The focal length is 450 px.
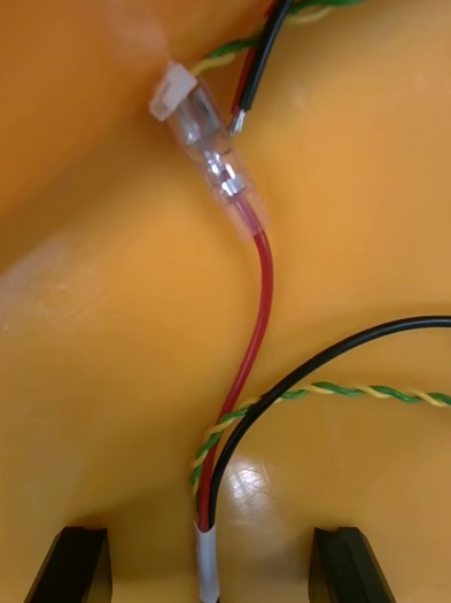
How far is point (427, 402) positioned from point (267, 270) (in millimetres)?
41

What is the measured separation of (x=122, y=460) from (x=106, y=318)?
3.1cm

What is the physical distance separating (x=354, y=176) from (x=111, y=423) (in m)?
0.062

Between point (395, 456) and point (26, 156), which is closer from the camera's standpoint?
point (26, 156)

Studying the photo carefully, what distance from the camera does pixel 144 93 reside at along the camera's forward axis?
0.218 ft

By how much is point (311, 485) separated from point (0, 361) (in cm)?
6.6

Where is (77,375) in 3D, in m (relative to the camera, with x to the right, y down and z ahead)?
(-0.028, 0.014, 0.083)

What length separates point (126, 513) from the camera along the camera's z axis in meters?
0.096

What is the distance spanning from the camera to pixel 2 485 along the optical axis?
93 millimetres

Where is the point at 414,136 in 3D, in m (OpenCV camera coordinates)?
(0.028, -0.024, 0.069)

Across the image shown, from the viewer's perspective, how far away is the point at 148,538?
0.098 metres

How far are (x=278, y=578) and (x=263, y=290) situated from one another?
72 millimetres

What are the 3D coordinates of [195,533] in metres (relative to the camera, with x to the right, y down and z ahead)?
(-0.007, 0.051, 0.097)

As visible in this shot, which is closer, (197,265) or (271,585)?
(197,265)

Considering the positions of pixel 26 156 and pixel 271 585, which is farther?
pixel 271 585

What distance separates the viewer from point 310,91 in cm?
6.7

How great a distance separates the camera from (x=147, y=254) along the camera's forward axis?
75 millimetres

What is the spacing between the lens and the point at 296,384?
0.084 meters

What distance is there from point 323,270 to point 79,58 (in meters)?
0.048

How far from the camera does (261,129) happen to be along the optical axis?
0.068 metres

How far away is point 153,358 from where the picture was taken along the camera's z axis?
82mm
